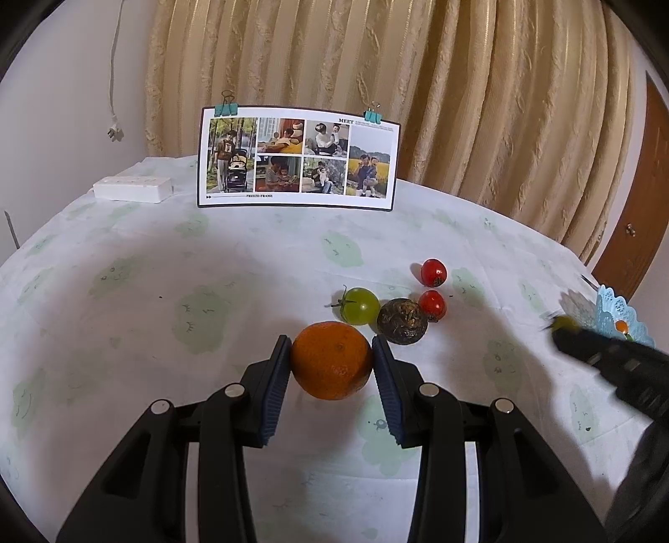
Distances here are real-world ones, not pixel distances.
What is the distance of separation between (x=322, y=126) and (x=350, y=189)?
103 millimetres

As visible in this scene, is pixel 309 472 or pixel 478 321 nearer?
pixel 309 472

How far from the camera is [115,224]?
0.257 m

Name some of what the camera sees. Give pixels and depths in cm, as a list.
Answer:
- white power strip [132, 189]: 30.5 cm
- beige curtain [418, 83]: 62.8 cm
- photo collage board [297, 157]: 32.9 cm
- dark brown round fruit [402, 320]: 18.4 cm
- green tomato [360, 305]: 19.0 cm

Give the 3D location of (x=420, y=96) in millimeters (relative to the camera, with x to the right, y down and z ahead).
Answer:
(288, -577, 646)

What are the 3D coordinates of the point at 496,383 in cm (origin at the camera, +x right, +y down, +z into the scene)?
(13.5, 8.9, 16.6)

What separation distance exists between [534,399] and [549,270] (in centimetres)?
33.0

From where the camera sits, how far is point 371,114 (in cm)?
32.6

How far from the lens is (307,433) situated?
5.00 inches

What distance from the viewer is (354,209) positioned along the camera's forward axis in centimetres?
38.0

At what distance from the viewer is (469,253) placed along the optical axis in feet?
1.092

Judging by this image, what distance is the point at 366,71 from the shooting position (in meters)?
0.626

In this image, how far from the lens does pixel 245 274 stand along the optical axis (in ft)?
0.745

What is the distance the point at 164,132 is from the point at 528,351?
1143 mm

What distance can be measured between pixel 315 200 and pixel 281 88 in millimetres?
627

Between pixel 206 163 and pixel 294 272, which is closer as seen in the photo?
pixel 294 272

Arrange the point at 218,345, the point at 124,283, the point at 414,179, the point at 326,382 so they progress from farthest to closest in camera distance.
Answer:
the point at 414,179, the point at 124,283, the point at 218,345, the point at 326,382

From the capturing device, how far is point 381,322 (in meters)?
0.191
